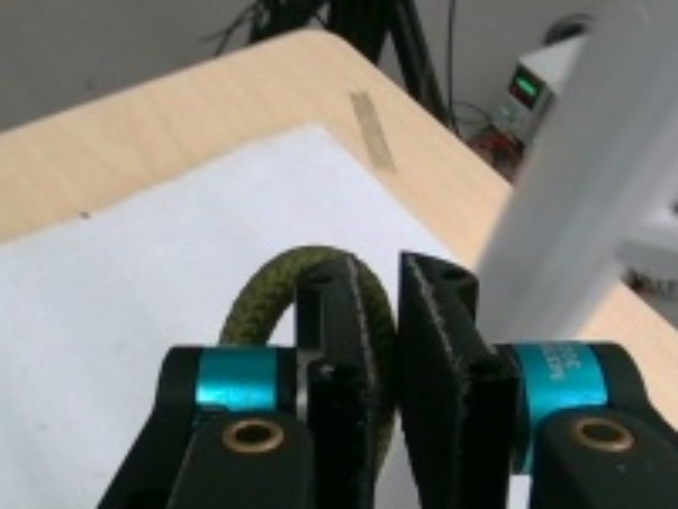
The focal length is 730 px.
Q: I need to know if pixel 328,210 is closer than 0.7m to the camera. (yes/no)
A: yes
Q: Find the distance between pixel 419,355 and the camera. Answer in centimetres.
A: Looks like 9cm.
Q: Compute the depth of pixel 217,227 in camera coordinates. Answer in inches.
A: Close to 13in.
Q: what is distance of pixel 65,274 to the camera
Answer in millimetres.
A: Roughly 302mm from the viewpoint.
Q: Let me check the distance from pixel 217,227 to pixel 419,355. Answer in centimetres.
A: 25cm
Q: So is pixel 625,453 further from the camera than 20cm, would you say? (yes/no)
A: no
